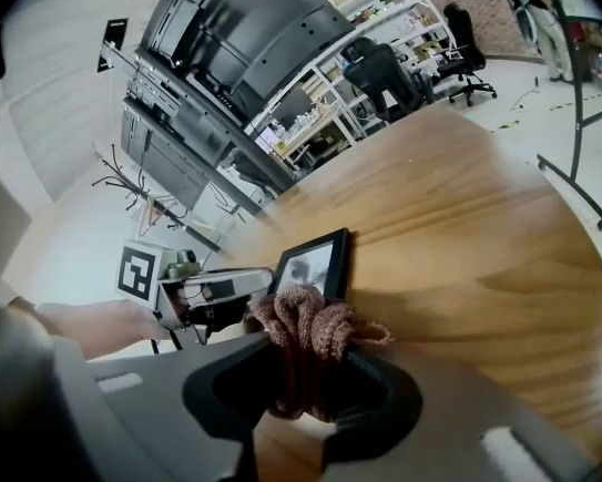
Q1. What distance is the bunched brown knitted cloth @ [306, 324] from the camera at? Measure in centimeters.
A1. approx. 8.3 centimeters

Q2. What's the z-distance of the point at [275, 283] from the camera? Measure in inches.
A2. approx. 8.9 inches

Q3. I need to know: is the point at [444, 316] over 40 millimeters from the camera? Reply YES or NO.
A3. YES

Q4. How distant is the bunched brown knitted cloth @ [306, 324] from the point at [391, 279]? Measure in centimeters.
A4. approx. 8.4 centimeters

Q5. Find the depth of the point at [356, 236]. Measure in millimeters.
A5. approx. 187 millimeters

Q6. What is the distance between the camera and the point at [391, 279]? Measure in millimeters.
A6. approx. 124 millimeters

